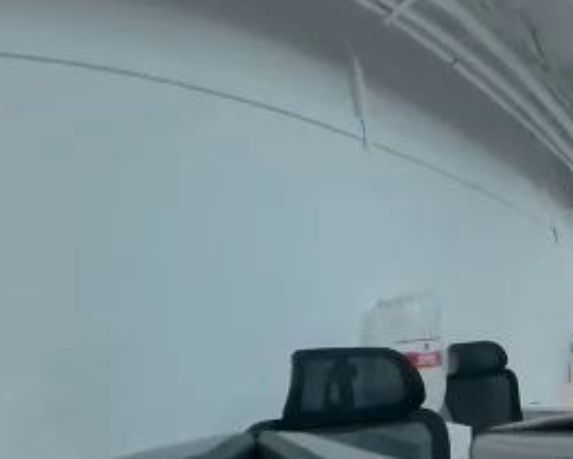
1. does the camera sit more than 3.1 ft from the spot at (477, 274)
Yep.
2. What's the distance from my viewpoint to the spot at (305, 127) (feet)? Leave out the unit.
4.6
3. Can you measure the spot at (75, 88) to the spot at (305, 127) (feet)? Leave out the unit.
3.0
4. Compute the depth of the spot at (75, 88) in camera coordinates. (in feet) Leave out the unit.
3.2
